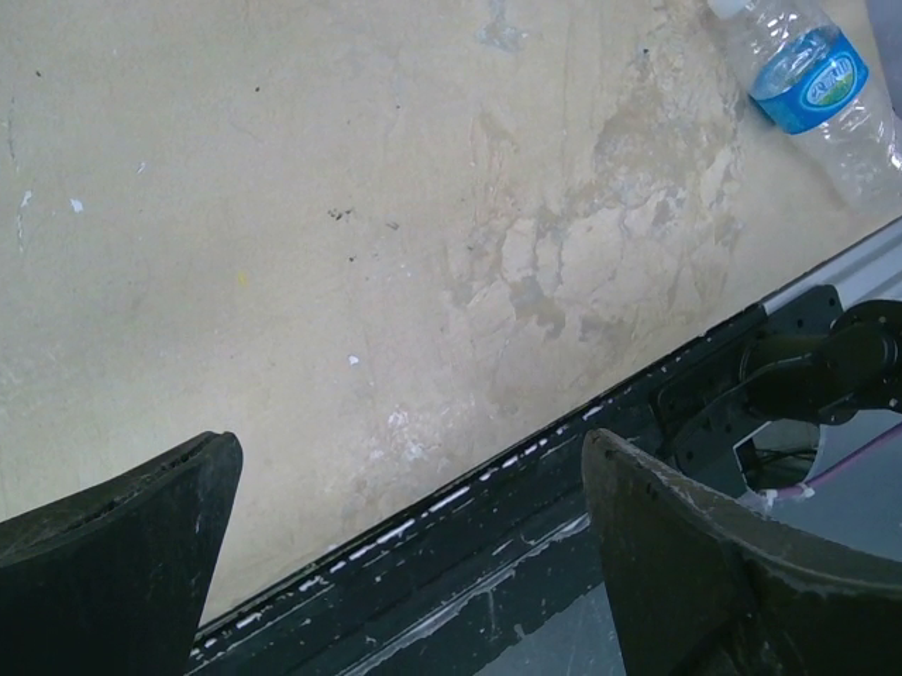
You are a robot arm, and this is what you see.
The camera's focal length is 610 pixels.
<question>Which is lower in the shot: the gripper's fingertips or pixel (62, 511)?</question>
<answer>pixel (62, 511)</answer>
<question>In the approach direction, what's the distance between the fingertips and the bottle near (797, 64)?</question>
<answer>35.7 centimeters</answer>
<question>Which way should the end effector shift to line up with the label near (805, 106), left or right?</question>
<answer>right</answer>
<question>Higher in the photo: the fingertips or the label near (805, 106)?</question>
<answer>the label near (805, 106)</answer>
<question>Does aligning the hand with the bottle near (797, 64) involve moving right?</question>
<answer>yep</answer>
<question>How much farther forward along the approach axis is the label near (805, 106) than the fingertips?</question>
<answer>33.8 centimeters</answer>
